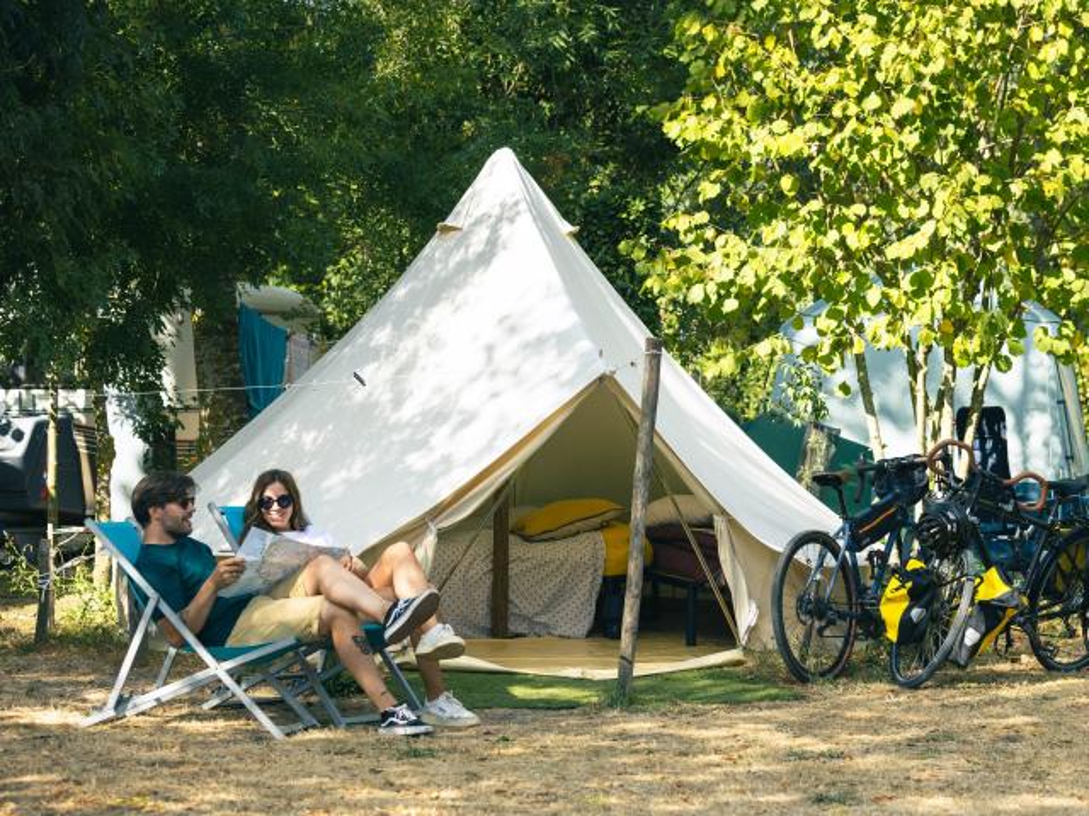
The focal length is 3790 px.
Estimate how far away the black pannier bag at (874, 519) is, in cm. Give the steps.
Opposite edges: (851, 540), (900, 503)
Real span ≈ 26.1 cm
Span in pixels = √((900 − 851)² + (540 − 503)²) = 61 px
Distance = focal length × real span / span in pixels = 3790 × 26.1 / 61 = 1621.6 cm
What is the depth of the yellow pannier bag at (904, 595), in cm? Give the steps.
Opposite edges: (924, 562), (886, 639)
Real span ≈ 35.0 cm
Span in pixels = √((924 − 886)² + (639 − 562)²) = 86 px
Distance = focal length × real span / span in pixels = 3790 × 35.0 / 86 = 1542.4 cm
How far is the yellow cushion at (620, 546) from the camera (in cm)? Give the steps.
Opposite edges: (623, 522), (623, 576)
Real span ≈ 27.8 cm
Span in pixels = 576 − 522 = 54 px
Distance = focal length × real span / span in pixels = 3790 × 27.8 / 54 = 1951.1 cm
